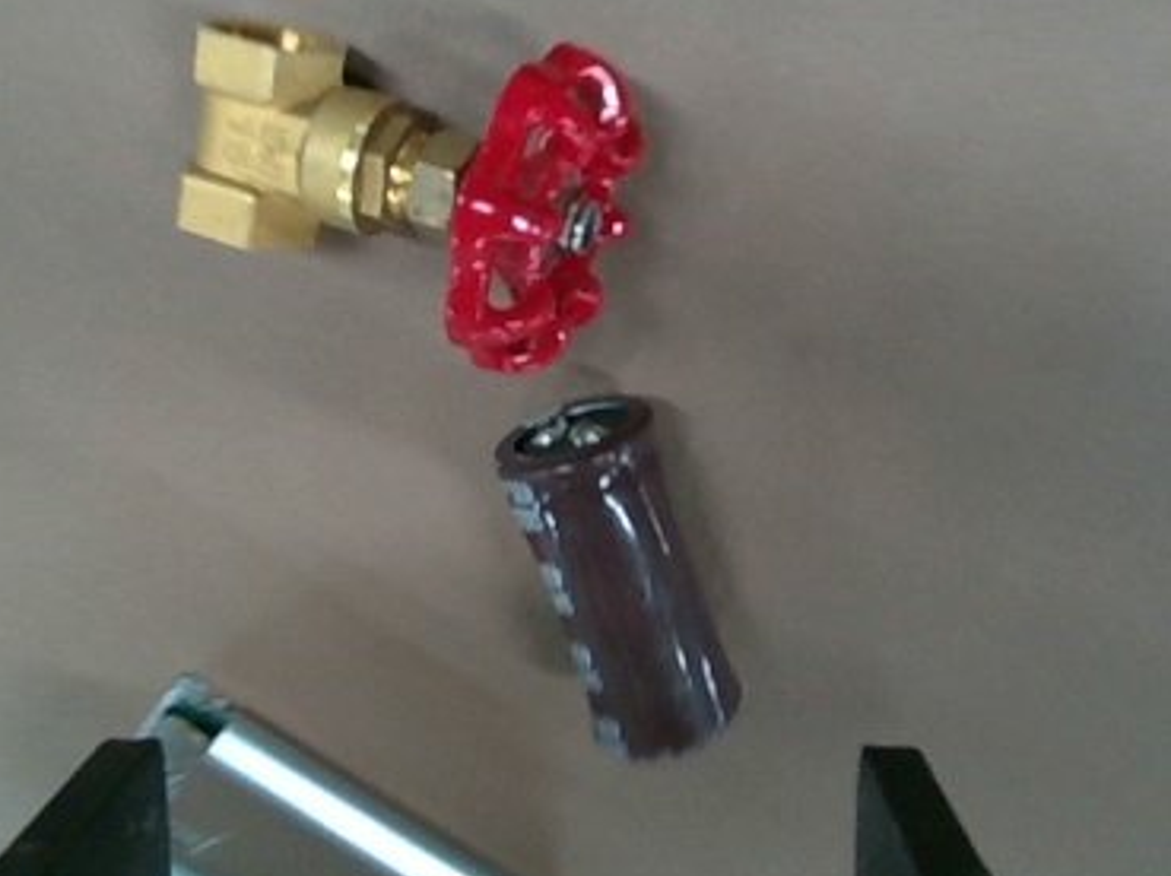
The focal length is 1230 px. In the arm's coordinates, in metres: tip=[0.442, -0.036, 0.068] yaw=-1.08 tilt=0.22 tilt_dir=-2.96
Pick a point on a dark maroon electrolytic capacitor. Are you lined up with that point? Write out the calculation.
Dark maroon electrolytic capacitor: at (582, 468)
Where the gripper would land: (549, 616)
Error right in the picture ≈ 0.006 m
Error up in the picture ≈ 0.028 m
Picture right, in the arm's axes = (cos(yaw), sin(yaw)) = (cos(-1.08), sin(-1.08)) = (0.471, -0.882)
Picture up, in the arm's axes = (-sin(yaw), cos(yaw)) = (0.882, 0.471)
Move = error right * picture right + error up * picture up = 0.006 * (0.471, -0.882) + 0.028 * (0.882, 0.471) = (0.028, 0.008) m
Target = tip + move = (0.442, -0.036) + (0.028, 0.008) = (0.470, -0.028) m
Distance to move = sqrt(0.028^2 + 0.008^2) = 0.029 m
Lined up (within 0.02 m)? 0.029 >= 0.02, so no
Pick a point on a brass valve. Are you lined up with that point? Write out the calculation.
Brass valve: at (306, 150)
Where the gripper would land: (549, 616)
Error right in the picture ≈ -0.037 m
Error up in the picture ≈ 0.082 m
Picture right, in the arm's axes = (cos(yaw), sin(yaw)) = (cos(-1.08), sin(-1.08)) = (0.471, -0.882)
Picture up, in the arm's axes = (-sin(yaw), cos(yaw)) = (0.882, 0.471)
Move = error right * picture right + error up * picture up = -0.037 * (0.471, -0.882) + 0.082 * (0.882, 0.471) = (0.055, 0.071) m
Target = tip + move = (0.442, -0.036) + (0.055, 0.071) = (0.497, 0.035) m
Distance to move = sqrt(0.055^2 + 0.071^2) = 0.090 m
Lined up (within 0.02 m)? 0.090 >= 0.02, so no
